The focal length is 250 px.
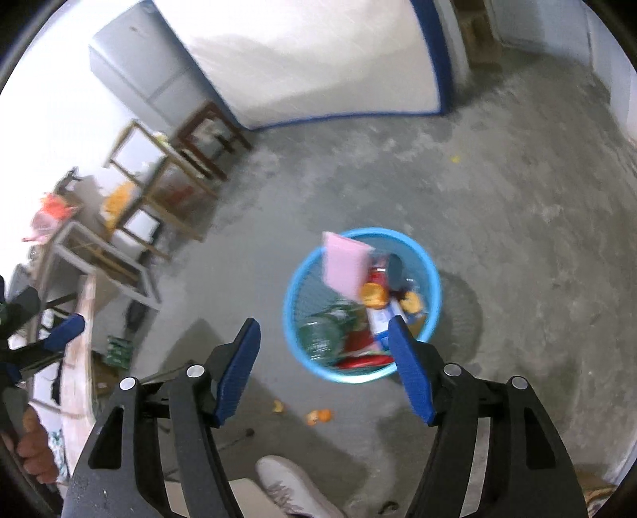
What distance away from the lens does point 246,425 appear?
22.84 inches

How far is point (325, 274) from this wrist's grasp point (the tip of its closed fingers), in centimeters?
31.7

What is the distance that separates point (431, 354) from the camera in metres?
0.092

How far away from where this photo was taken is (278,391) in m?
0.596

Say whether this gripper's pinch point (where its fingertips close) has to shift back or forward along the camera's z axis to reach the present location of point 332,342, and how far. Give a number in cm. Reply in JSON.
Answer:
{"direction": "forward", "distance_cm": 21.1}

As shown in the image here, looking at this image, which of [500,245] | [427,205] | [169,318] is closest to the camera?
[500,245]

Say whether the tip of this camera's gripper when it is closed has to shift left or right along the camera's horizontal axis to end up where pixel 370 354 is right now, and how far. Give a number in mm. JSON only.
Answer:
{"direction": "right", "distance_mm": 66}

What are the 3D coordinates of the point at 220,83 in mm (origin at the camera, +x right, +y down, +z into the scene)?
(-696, -1202, 1206)

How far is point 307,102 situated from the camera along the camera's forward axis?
1.085 m

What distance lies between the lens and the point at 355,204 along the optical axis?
2.563ft

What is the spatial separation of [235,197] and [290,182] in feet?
1.174

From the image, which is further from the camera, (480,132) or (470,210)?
(480,132)

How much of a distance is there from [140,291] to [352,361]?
1.538 meters

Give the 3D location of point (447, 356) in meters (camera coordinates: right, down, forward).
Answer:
(0.268, 0.204, 0.459)

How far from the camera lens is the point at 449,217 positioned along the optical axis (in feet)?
1.993

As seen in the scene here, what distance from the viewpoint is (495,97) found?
0.727m

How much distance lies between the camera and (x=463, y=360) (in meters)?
0.437

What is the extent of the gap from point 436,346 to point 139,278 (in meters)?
1.810

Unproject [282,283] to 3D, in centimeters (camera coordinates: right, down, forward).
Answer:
(-13.2, 6.4, 76.8)

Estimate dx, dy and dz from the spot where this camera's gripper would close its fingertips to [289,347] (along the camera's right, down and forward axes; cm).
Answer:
(-10.0, 19.8, 52.0)

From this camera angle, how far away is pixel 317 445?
1.568 ft

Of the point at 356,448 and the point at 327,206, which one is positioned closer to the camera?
the point at 356,448

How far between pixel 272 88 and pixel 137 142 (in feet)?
4.950

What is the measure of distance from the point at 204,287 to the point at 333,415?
29.31 inches

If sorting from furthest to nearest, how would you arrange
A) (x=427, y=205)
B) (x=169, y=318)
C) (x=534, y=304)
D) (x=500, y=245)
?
(x=169, y=318) > (x=427, y=205) > (x=500, y=245) > (x=534, y=304)

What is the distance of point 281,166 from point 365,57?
648mm

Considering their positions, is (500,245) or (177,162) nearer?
(500,245)
